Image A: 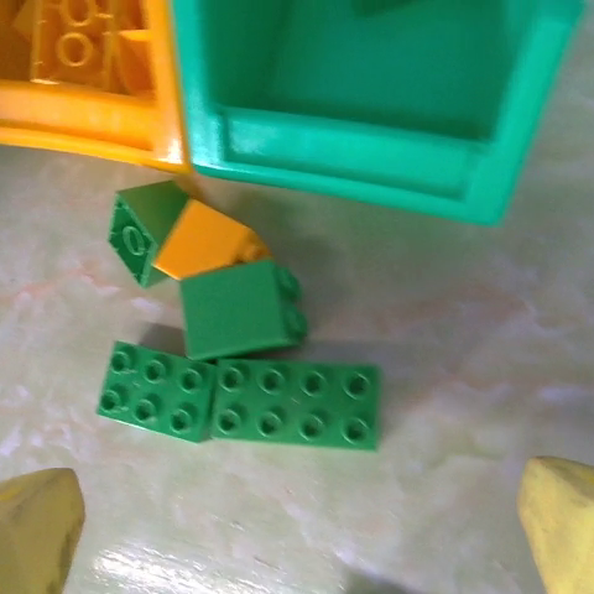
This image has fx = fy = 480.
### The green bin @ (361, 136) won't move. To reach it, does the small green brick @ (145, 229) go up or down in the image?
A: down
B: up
B

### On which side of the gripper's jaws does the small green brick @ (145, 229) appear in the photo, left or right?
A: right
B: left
B

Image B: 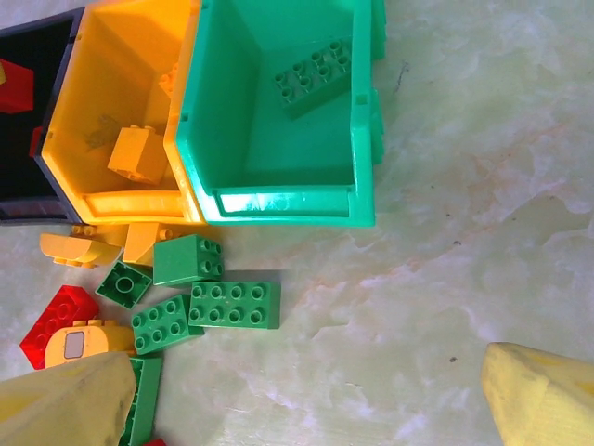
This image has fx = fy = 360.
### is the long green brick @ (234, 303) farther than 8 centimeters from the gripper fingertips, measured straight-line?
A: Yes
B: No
A

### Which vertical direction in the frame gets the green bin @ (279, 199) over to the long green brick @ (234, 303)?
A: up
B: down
B

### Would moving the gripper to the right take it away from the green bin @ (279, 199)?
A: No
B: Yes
B

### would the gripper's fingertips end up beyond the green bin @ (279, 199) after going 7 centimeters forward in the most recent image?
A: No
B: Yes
A

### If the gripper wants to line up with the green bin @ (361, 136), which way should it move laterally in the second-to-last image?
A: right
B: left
A

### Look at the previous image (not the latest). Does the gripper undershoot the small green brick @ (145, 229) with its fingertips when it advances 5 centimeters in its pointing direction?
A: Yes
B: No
A

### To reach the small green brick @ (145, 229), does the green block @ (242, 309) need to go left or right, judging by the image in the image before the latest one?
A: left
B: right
A

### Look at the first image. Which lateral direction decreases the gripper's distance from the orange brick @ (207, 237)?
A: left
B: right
A

